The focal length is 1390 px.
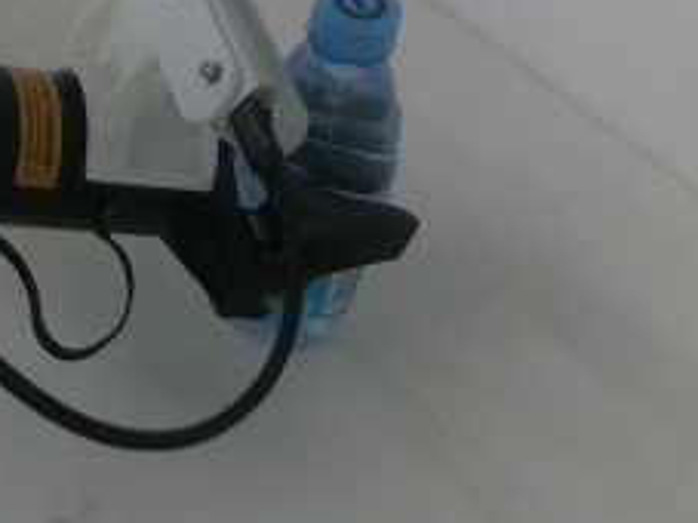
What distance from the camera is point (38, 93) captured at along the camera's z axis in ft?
1.492

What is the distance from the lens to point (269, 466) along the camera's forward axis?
56.1cm

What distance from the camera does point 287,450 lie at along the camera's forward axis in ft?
1.867

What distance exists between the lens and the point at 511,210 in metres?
0.692

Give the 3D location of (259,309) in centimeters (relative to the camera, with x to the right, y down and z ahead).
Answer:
(-3.2, 1.7, 51.0)

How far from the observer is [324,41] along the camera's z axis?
1.571ft

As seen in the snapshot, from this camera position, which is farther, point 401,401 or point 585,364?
point 585,364

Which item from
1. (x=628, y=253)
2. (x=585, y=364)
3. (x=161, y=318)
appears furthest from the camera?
(x=628, y=253)

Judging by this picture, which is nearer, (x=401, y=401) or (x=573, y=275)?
(x=401, y=401)

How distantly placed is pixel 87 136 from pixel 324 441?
18.0cm

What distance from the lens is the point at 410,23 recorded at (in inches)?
30.20

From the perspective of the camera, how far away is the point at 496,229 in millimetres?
681

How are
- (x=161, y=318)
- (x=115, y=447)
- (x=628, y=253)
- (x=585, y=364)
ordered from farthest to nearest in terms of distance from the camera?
(x=628, y=253) → (x=585, y=364) → (x=161, y=318) → (x=115, y=447)

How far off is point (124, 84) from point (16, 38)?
246 millimetres

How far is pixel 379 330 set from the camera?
62.2cm

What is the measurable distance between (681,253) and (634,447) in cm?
12.3

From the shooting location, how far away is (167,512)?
536 mm

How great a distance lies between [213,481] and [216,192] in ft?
0.412

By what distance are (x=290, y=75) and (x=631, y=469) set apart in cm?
23.4

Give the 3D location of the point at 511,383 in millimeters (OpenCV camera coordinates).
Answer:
(70, 53, 622)

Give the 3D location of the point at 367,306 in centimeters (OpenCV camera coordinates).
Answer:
(0.8, 2.0, 63.0)

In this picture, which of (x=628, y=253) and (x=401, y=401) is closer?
(x=401, y=401)

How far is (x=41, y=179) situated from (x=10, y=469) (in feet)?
0.443
